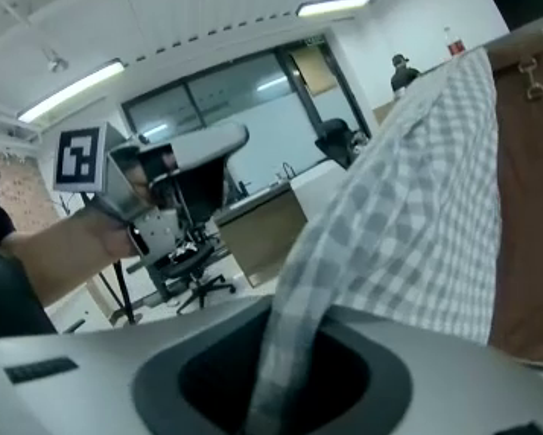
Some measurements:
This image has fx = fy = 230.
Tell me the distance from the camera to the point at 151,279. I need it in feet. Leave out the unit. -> 9.3
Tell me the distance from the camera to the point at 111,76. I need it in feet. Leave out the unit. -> 7.7
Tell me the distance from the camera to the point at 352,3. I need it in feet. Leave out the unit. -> 7.1
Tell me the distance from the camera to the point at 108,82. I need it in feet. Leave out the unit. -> 7.7
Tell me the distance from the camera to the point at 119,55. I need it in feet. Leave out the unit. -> 6.7
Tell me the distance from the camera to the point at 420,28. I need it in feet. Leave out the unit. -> 7.7
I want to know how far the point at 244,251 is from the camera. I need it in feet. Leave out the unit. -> 7.0
